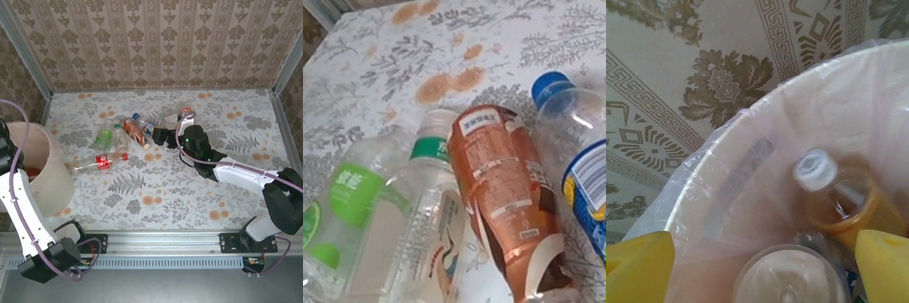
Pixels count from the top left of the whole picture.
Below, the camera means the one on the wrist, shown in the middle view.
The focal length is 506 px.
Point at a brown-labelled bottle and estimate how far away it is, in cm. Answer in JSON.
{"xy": [511, 214], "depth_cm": 29.3}
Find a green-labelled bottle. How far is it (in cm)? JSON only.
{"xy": [337, 219], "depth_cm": 36.1}
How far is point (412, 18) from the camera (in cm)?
62.9
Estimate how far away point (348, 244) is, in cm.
35.7
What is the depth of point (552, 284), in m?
0.270
